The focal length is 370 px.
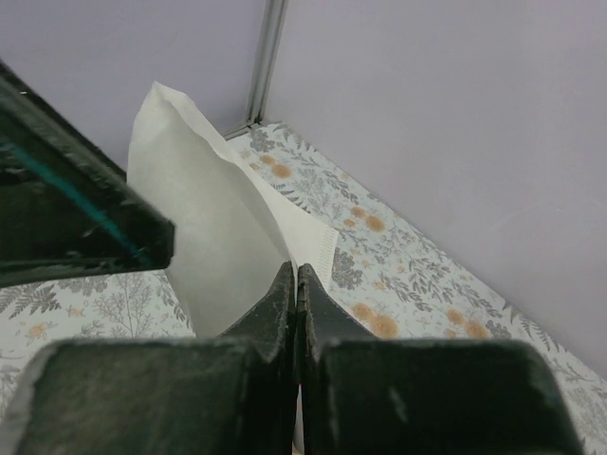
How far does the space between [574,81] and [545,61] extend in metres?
0.04

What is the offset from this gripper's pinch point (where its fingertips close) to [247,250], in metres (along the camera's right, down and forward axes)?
(-0.020, -0.009, 0.001)

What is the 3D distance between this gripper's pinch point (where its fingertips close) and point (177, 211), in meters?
0.05

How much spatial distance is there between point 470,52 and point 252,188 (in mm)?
539

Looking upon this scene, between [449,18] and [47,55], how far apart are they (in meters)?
0.56

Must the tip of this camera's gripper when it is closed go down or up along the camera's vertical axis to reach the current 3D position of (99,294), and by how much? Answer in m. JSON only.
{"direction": "down", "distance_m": 0.071}

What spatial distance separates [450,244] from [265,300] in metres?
0.69

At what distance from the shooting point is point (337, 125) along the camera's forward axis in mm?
768

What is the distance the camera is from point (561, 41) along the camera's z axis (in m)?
0.47

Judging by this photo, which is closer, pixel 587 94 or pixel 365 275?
pixel 587 94

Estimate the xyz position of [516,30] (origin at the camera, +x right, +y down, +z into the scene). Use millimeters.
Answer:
(291, -269, 499)

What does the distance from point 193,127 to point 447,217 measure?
2.101 feet

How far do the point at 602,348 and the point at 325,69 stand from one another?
2.287 ft

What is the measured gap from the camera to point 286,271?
135mm

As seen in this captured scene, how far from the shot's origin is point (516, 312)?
0.68 m

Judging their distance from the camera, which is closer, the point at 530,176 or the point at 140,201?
the point at 140,201

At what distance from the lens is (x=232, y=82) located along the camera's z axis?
2.533ft

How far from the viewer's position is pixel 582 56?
46.8 cm

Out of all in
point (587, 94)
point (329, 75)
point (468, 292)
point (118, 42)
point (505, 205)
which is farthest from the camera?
point (329, 75)

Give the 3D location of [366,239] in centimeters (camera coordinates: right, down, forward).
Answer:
(12.1, 2.0, 69.6)

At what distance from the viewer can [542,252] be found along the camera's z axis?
0.61 metres

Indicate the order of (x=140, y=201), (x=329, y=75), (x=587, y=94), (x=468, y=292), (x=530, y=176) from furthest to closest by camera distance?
(x=329, y=75), (x=468, y=292), (x=530, y=176), (x=587, y=94), (x=140, y=201)

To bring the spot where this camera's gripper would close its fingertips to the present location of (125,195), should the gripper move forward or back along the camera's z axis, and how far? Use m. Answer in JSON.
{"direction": "back", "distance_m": 0.060}

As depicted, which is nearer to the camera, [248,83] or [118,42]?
[118,42]

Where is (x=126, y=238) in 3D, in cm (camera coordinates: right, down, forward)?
(-4.3, 0.2, 9.2)

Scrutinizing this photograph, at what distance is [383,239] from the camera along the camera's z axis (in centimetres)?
70.9

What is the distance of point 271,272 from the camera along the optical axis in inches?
5.99
